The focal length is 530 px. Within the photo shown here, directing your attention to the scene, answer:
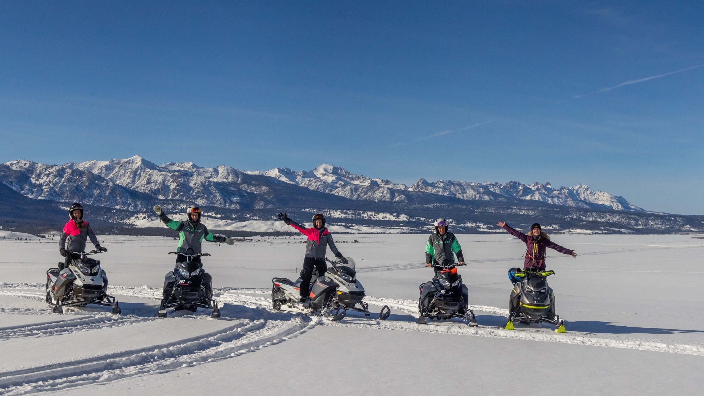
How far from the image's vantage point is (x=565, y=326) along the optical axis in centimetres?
977

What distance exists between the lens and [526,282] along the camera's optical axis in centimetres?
915

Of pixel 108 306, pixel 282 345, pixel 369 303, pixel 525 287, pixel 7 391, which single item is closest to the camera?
pixel 7 391

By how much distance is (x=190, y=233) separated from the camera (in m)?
10.1

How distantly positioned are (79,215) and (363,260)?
973 inches

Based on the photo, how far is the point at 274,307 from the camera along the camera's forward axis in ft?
37.0

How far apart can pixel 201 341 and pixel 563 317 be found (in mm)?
7278

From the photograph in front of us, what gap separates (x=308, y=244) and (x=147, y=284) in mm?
8374

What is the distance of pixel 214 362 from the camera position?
21.5ft

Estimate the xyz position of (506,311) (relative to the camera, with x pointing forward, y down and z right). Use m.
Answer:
(11.73, 2.50, 3.42)

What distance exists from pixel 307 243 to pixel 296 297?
112 centimetres

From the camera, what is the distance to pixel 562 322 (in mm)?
8969

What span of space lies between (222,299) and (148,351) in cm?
604

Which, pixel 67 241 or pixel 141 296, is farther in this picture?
pixel 141 296

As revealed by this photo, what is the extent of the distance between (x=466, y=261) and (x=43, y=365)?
1196 inches

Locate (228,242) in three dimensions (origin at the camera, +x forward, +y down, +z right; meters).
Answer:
(10.27, 0.85, -2.39)

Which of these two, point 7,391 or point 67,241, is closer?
point 7,391

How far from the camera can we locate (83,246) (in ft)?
34.8

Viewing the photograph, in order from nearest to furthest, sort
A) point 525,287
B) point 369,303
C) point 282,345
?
point 282,345
point 525,287
point 369,303

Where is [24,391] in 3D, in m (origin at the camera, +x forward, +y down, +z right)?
(5.09, 1.85, -3.14)

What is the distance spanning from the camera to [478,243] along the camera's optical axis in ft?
241

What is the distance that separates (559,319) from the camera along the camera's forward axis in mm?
9203

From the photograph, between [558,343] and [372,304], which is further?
[372,304]
